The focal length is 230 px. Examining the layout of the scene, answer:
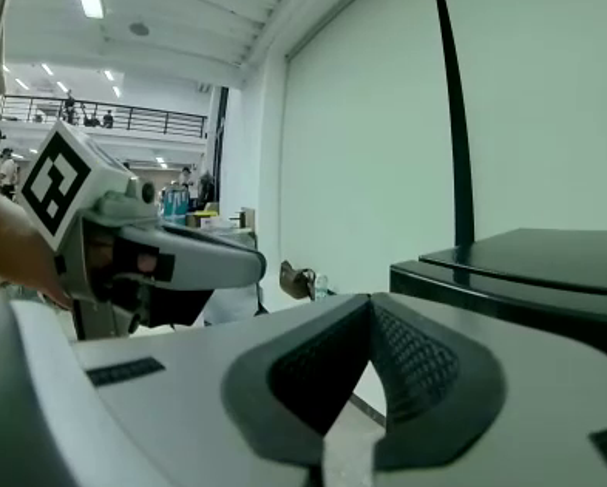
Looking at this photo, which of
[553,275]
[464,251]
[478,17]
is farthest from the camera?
[478,17]

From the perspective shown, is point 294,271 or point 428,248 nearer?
point 428,248

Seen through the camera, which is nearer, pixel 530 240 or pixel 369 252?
pixel 530 240

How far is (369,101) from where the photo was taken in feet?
3.439

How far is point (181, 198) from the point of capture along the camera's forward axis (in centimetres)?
400.7

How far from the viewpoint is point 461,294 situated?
150 millimetres

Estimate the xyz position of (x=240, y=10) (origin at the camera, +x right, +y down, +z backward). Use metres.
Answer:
(-0.792, -2.131, -1.599)

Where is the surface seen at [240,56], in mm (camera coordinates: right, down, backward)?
(-970, -2286, -2448)

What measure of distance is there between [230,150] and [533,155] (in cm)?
343.7

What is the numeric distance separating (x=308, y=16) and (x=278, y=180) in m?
1.472

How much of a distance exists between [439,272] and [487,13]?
1.094 m

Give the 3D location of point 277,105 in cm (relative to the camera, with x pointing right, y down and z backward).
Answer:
(-31.4, -128.9, -203.6)

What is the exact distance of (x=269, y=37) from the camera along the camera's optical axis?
1.841 m

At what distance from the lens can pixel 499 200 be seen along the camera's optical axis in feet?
2.019

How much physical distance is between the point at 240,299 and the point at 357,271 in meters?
1.302

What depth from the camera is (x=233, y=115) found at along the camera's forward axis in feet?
10.414

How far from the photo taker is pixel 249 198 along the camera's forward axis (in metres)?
2.374

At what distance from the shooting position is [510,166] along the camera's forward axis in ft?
1.814

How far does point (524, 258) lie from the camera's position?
0.174 m

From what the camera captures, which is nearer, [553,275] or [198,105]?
[553,275]

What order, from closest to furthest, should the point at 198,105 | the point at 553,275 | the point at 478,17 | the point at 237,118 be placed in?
1. the point at 553,275
2. the point at 478,17
3. the point at 237,118
4. the point at 198,105

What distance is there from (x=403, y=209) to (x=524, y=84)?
70.5cm

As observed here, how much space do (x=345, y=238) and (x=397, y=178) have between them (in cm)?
50.9
